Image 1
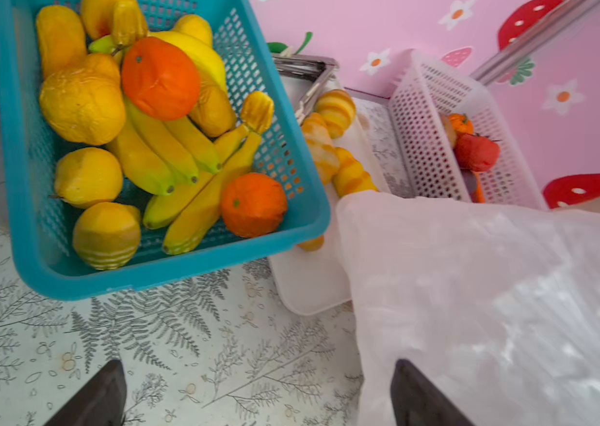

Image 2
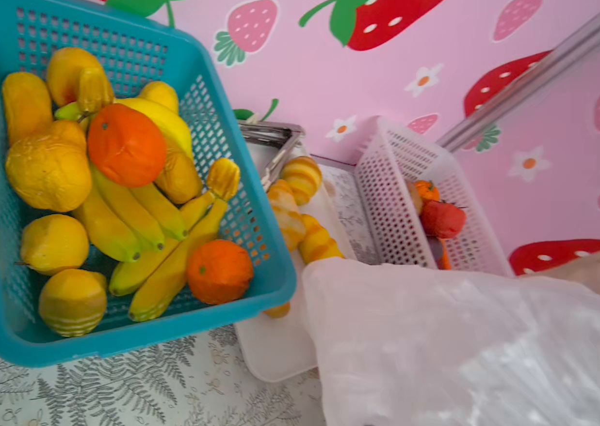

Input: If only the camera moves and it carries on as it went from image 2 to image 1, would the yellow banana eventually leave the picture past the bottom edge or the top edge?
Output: The top edge.
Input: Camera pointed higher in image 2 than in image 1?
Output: Yes.
